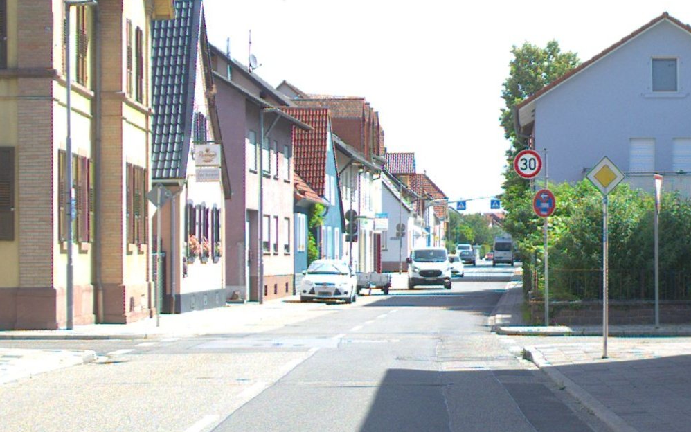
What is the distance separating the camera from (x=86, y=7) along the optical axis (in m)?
48.3

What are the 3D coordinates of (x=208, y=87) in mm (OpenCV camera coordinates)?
(-3783, -3515, 65741)

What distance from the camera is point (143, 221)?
53121 millimetres

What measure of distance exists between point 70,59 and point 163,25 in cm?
1106

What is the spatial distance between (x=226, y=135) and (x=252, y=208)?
31.0 feet

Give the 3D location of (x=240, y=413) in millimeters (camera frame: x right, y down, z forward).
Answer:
(-995, 1866, 22607)

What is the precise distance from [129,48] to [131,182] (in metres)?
2.97

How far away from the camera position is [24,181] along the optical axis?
46.7m

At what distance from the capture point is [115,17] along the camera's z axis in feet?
174

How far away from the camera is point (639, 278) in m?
49.7

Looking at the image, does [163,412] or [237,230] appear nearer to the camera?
[163,412]

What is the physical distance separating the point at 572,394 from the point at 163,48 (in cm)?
3220

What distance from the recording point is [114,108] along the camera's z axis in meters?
53.0

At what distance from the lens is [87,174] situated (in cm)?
4931

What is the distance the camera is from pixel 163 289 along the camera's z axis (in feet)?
187

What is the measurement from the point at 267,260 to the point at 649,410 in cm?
5625

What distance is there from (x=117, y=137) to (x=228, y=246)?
1537cm

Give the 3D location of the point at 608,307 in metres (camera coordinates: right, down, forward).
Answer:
(5.44, 1.89, 48.95)

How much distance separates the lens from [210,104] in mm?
65394
